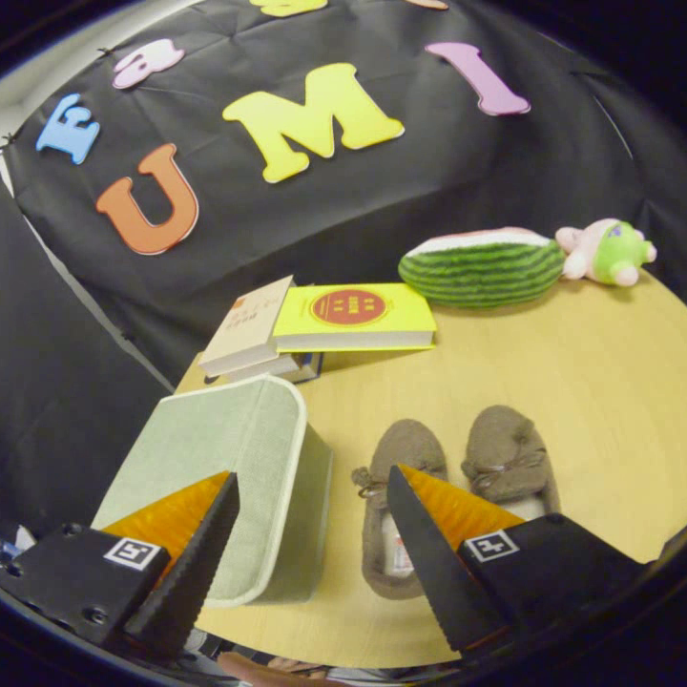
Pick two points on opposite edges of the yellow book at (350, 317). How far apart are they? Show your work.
Actual size ≈ 27.5 cm
Endpoints: (276, 319), (431, 315)
Size in pixels = √((431 - 276)² + (319 - 315)²) = 155 px
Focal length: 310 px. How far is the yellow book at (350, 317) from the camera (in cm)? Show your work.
Depth = focal length × actual size / size in pixels = 310 × 27.5 / 155 = 55.0 cm
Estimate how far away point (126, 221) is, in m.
0.750
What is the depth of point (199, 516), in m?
0.099
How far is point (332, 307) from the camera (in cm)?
56.9
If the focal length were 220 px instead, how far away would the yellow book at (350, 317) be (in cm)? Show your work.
Depth = focal length × actual size / size in pixels = 220 × 27.5 / 155 = 39.0 cm
